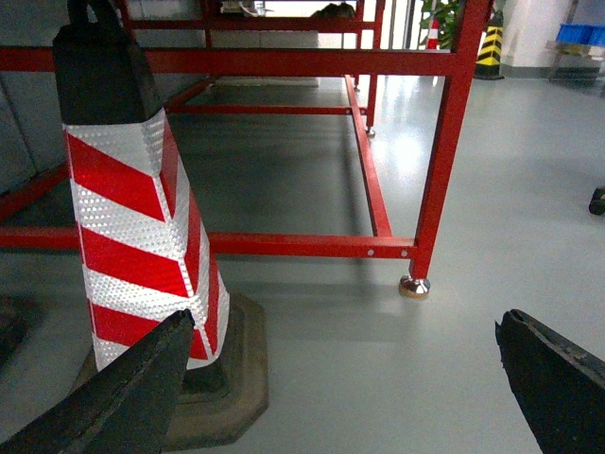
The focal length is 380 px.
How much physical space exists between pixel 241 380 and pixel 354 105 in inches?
72.18

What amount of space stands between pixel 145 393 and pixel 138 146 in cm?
48.4

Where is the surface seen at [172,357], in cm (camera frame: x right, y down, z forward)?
(-3.2, 2.9, 8.9)

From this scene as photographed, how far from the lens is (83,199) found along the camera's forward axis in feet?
1.686

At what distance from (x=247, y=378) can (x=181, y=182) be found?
391 millimetres

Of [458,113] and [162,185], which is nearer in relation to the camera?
[162,185]

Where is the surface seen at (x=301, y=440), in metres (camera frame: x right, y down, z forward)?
(-0.013, 0.357, 0.654)

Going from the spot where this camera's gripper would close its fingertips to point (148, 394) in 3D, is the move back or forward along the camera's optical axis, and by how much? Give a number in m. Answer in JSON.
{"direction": "back", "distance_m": 0.021}

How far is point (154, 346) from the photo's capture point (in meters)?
0.083

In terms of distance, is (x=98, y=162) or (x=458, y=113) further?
(x=458, y=113)

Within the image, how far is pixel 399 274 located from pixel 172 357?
101.1 cm

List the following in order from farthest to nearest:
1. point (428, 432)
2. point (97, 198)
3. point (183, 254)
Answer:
1. point (428, 432)
2. point (183, 254)
3. point (97, 198)

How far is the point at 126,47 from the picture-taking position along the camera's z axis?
18.11 inches

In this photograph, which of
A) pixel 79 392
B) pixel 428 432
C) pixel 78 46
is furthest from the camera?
pixel 428 432

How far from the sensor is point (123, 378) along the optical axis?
0.074 meters

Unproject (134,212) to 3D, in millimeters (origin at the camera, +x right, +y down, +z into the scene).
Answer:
(-245, -33, 531)

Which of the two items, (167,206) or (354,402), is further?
(354,402)

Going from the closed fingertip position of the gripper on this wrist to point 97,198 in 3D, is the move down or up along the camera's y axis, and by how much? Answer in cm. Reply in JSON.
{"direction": "up", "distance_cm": 7.4}

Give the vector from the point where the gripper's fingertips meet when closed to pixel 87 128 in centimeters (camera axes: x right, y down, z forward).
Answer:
(-29.2, -16.0, 37.9)

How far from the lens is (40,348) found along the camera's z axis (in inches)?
32.40

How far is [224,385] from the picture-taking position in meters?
0.699

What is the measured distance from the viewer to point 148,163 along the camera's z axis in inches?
20.03

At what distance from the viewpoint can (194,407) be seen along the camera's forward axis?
671 mm

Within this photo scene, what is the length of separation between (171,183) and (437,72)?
511mm

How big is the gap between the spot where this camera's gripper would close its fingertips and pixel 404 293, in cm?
92.5

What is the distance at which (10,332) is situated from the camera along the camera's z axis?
806 mm

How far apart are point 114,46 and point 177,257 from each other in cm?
29.0
